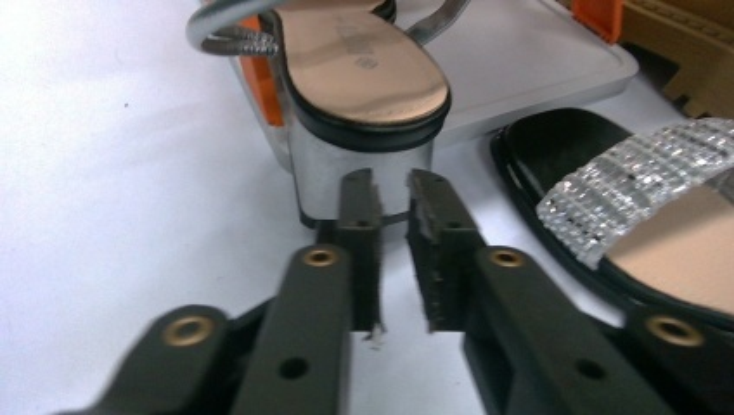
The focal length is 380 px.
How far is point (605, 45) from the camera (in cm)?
25.0
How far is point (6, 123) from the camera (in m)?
0.168
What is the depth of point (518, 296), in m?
0.064
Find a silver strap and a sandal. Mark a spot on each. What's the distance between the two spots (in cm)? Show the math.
Silver strap: pixel (641, 175), depth ≈ 13.6 cm
Sandal: pixel (622, 196), depth ≈ 13.6 cm
Gap across the image ≈ 1.0 cm
Depth gap = 13.6 - 13.6 = 0.0 cm
Distance = √(gap across the image² + depth gap²) = √(1.0² + 0.0²) = 1.0 cm
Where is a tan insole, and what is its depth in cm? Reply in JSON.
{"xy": [674, 255], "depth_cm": 14.9}
